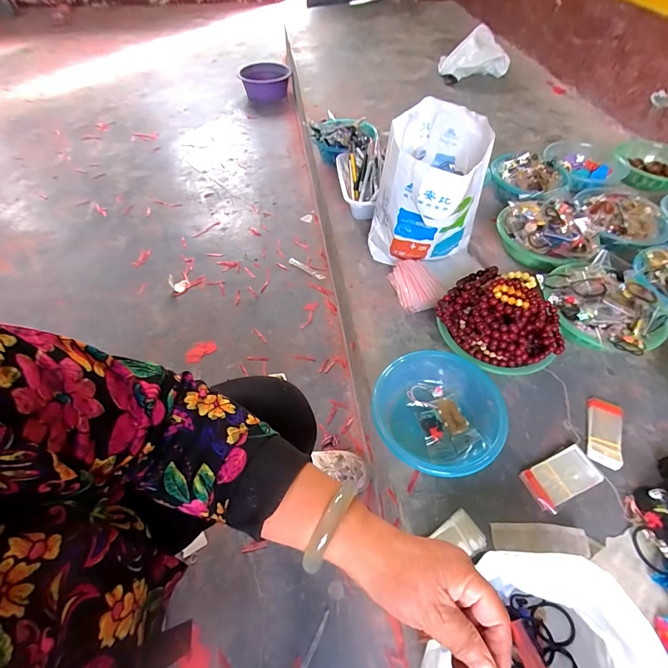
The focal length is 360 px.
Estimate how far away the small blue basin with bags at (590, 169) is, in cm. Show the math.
Opposite edges: (542, 152), (628, 171)
Real span ≈ 27.2 cm
Span in pixels = sqrt((628 - 542)^2 + (171 - 152)^2) = 88 px
Distance from the camera = focal length * real span / span in pixels = 360 * 27.2 / 88 = 111.3 cm
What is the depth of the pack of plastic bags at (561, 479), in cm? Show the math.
Opposite edges: (532, 496), (589, 458)
Real span ≈ 11.6 cm
Span in pixels = sqrt((589 - 532)^2 + (496 - 458)^2) = 69 px
Distance from the camera = focal length * real span / span in pixels = 360 * 11.6 / 69 = 60.5 cm
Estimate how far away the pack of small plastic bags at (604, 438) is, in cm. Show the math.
Opposite edges: (605, 401), (605, 467)
Real span ≈ 12.1 cm
Span in pixels = 467 - 401 = 66 px
Distance from the camera = focal length * real span / span in pixels = 360 * 12.1 / 66 = 66.0 cm
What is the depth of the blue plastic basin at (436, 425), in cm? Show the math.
Opposite edges: (372, 414), (508, 414)
Real span ≈ 24.5 cm
Span in pixels = 508 - 372 = 136 px
Distance from the camera = focal length * real span / span in pixels = 360 * 24.5 / 136 = 64.9 cm
